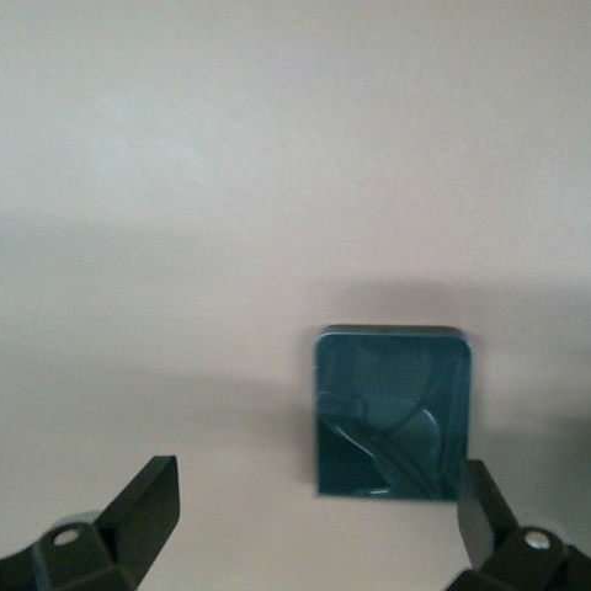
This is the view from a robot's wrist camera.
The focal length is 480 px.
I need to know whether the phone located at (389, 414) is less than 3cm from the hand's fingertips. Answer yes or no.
no
